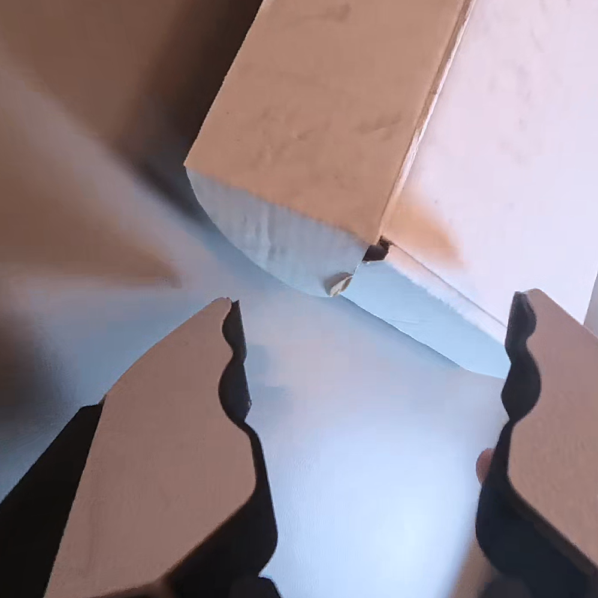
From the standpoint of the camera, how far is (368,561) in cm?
18.8

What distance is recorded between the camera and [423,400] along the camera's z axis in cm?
20.2

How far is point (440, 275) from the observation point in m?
0.132

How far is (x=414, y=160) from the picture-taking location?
127 millimetres

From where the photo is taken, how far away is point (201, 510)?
0.071m

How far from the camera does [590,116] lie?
0.169 metres

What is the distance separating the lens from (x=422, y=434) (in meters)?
0.202
